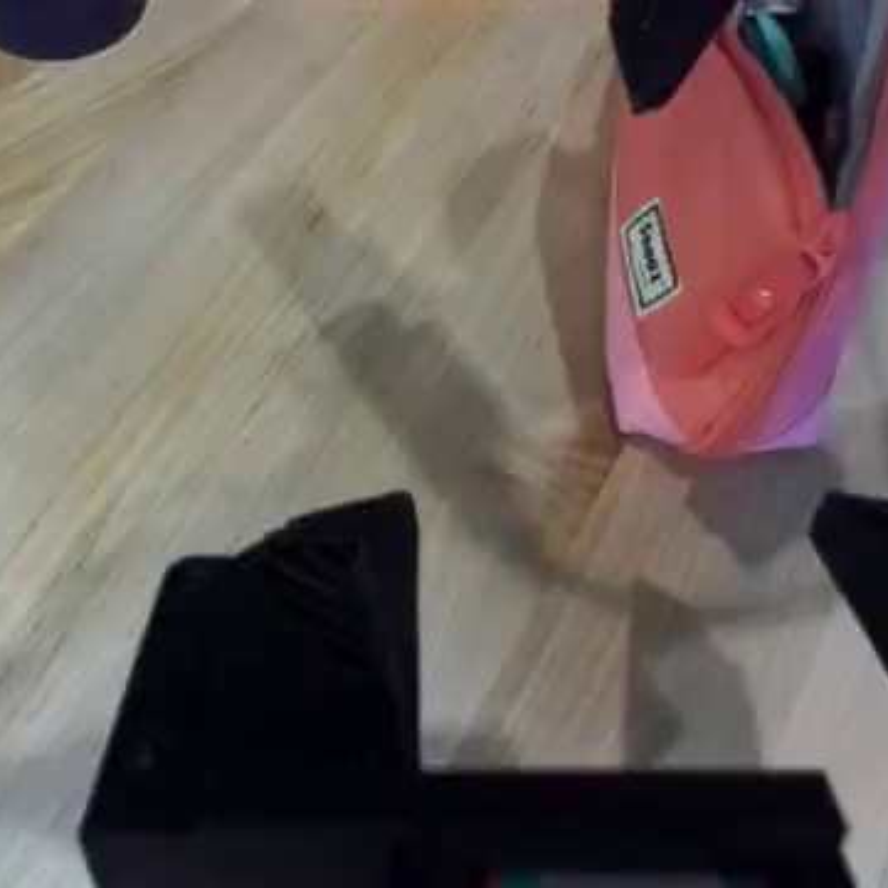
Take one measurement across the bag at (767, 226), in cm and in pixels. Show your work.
Real span ≈ 9.1 cm
Edges: (609, 224), (883, 229)
Span in the image = √((883 − 609)² + (229 − 224)²) = 274 px
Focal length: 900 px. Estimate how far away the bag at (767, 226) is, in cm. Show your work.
Distance = focal length × real span ÷ span in the image = 900 × 9.1 ÷ 274 = 29.9 cm
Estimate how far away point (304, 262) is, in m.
0.341
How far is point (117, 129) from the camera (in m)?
0.351
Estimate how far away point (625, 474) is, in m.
0.326
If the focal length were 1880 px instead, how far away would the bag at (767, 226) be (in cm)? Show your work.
Distance = focal length × real span ÷ span in the image = 1880 × 9.1 ÷ 274 = 62.4 cm
